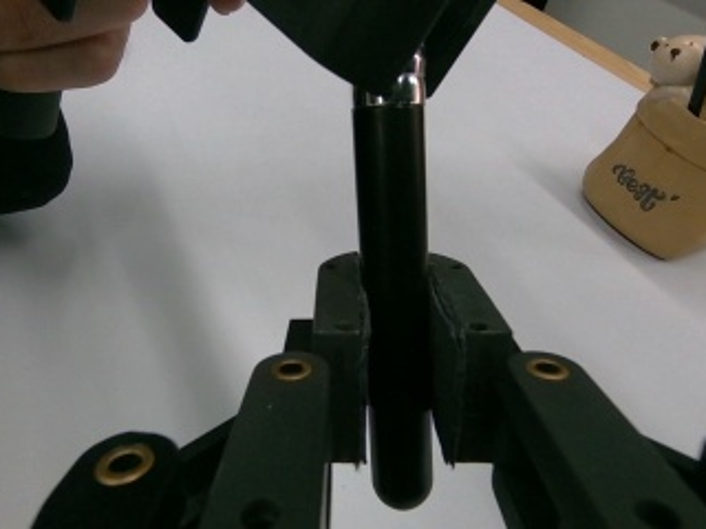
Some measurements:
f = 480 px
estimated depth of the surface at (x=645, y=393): 212 millimeters
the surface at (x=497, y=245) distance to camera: 266 millimeters
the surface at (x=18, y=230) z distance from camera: 235 millimeters
